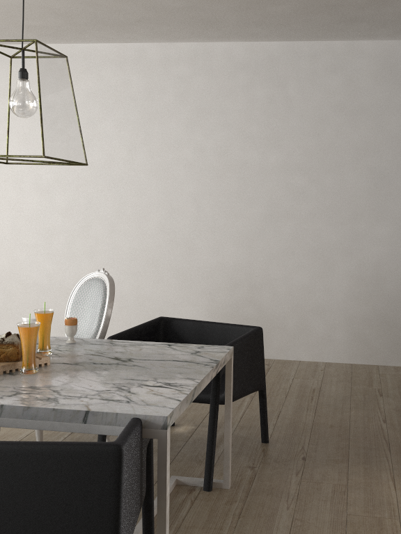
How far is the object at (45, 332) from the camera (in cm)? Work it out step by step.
Endpoints: (44, 309), (44, 354)
Real span ≈ 16.3 cm
Apparent span = 354 − 309 = 45 px
Focal length ≈ 620 px
Distance from the camera = focal length × real span ÷ apparent span = 620 × 16.3 ÷ 45 = 224.6 cm
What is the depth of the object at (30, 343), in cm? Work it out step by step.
Endpoints: (30, 313), (30, 373)
Real span ≈ 19.2 cm
Apparent span = 373 − 313 = 60 px
Distance from the camera = focal length × real span ÷ apparent span = 620 × 19.2 ÷ 60 = 198.4 cm
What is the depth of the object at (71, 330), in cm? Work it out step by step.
Endpoints: (70, 317), (70, 343)
Real span ≈ 10.4 cm
Apparent span = 343 − 317 = 26 px
Distance from the camera = focal length × real span ÷ apparent span = 620 × 10.4 ÷ 26 = 248.0 cm
